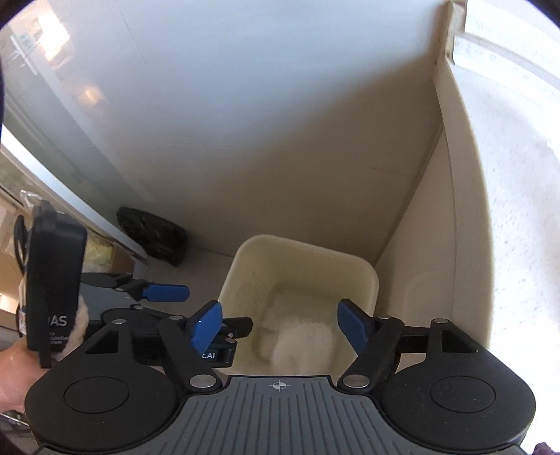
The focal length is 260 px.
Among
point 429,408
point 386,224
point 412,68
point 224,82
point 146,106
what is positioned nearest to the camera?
point 429,408

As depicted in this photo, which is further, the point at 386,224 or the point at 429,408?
the point at 386,224

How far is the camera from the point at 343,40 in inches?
7.54

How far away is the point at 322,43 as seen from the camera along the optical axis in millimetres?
201

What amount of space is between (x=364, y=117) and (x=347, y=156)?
7.2cm

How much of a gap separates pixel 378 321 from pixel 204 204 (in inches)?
20.73

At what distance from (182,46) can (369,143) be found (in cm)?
26.1

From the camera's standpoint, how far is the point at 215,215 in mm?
601

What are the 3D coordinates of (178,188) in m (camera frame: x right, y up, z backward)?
(-0.226, 0.115, -0.539)

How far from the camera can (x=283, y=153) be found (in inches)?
14.30

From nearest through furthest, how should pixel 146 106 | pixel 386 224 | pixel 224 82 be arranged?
pixel 224 82 < pixel 146 106 < pixel 386 224

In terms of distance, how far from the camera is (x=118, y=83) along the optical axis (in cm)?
29.6

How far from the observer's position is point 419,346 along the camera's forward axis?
0.257ft

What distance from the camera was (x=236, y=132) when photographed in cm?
35.1

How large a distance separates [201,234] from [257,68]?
55.0cm

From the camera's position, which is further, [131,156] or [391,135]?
[131,156]

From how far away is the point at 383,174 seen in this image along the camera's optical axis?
0.34 meters

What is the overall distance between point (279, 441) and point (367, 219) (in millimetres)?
435

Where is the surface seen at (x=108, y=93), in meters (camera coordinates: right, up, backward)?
(-0.291, 0.248, -0.319)

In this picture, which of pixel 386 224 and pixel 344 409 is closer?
pixel 344 409

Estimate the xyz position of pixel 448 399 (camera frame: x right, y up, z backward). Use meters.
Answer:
(0.039, -0.037, -0.043)

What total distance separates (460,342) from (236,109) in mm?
341

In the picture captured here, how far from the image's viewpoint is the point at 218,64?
0.25 m
